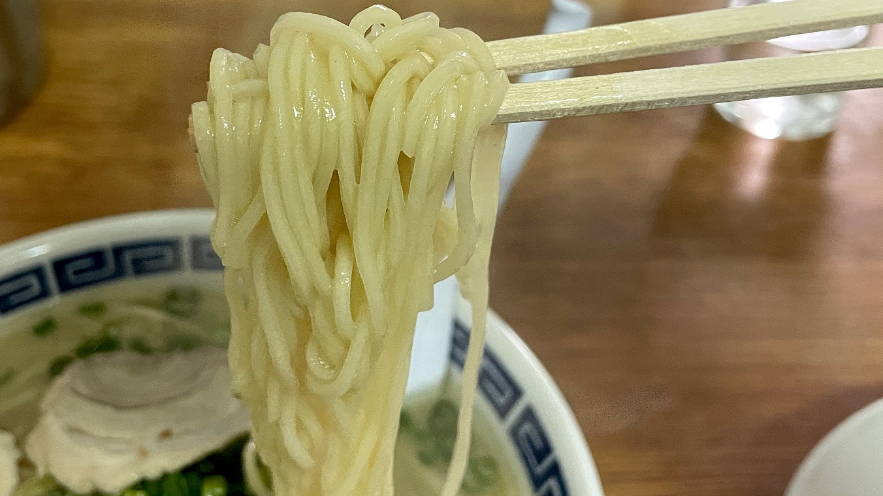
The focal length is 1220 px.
Judging from the image, how far is the chashu pork slice at (x=134, y=417) from the clump of noodles at (x=347, y=269) in cm? Format: JSON
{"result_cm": 9.7}
Relative to the camera, is the chashu pork slice at (x=134, y=417) nearer than the clump of noodles at (x=347, y=269)? Format: JSON
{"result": false}
Which object lies further away from the lens, pixel (x=671, y=342) or pixel (x=148, y=169)? Format: JSON
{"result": "pixel (x=148, y=169)"}
